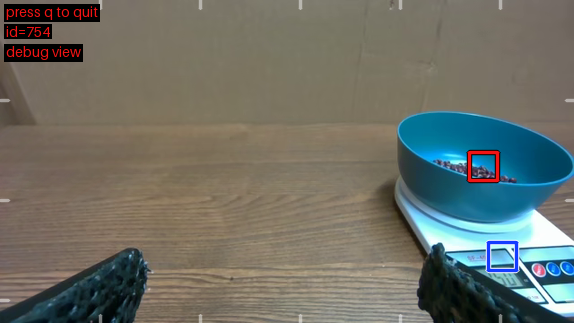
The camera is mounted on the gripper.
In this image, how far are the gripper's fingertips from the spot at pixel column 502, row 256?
283 mm
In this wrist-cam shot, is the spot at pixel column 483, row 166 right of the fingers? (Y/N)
Y
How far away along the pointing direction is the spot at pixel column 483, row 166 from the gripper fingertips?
263 mm
